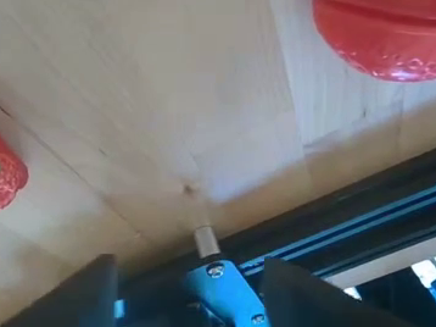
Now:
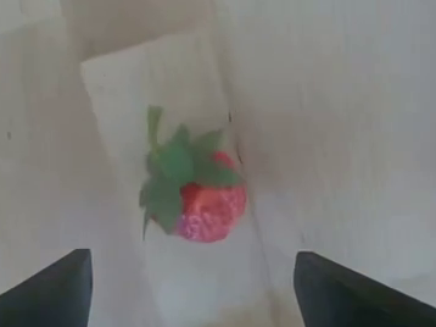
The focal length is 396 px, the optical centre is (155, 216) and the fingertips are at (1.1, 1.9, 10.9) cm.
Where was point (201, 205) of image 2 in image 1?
out of view
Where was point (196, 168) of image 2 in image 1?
out of view
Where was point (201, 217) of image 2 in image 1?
out of view
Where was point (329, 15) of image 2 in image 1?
out of view
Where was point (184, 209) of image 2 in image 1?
out of view
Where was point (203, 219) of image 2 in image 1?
out of view
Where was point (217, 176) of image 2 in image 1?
out of view
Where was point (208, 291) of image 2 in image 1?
[45, 209]
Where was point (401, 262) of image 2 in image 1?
[198, 140]
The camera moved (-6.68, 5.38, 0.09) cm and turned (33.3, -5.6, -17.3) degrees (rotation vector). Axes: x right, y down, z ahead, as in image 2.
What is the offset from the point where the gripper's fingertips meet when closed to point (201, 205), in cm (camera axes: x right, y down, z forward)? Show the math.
Same point in image 1: out of view, so can't triangulate
Depth ≈ 11.8 cm
Right of the camera = (x − centre x) × depth ÷ focal length = (201 − 155) × 11.8 ÷ 396 = 1.4 cm
Down from the camera = (y − centre y) × depth ÷ focal length = (205 − 216) × 11.8 ÷ 396 = -0.3 cm
Offset = (right, down, depth) − fingertips = (1.4, -0.3, 11.8) − (1.1, 1.9, 10.9) = (0.3, -2.2, 0.9) cm
Between the fingers? no
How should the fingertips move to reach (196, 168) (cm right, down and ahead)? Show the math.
Same point in image 1: out of view, so can't triangulate
Depth ≈ 12.4 cm
Right of the camera = (x − centre x) × depth ÷ focal length = (196 − 155) × 12.4 ÷ 396 = 1.3 cm
Down from the camera = (y − centre y) × depth ÷ focal length = (168 − 216) × 12.4 ÷ 396 = -1.5 cm
Offset = (right, down, depth) − fingertips = (1.3, -1.5, 12.4) − (1.1, 1.9, 10.9) = (0.2, -3.4, 1.5) cm
Between the fingers? no
